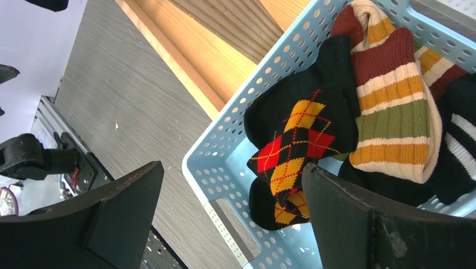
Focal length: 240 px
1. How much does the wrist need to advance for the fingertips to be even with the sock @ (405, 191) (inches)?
The sock @ (405, 191) is 1.1 inches ahead.
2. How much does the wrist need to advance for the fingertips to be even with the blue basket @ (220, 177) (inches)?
The blue basket @ (220, 177) is 3.5 inches ahead.
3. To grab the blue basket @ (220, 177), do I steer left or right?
The blue basket @ (220, 177)? left.
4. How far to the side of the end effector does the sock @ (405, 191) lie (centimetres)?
17.1 centimetres right, more or less.
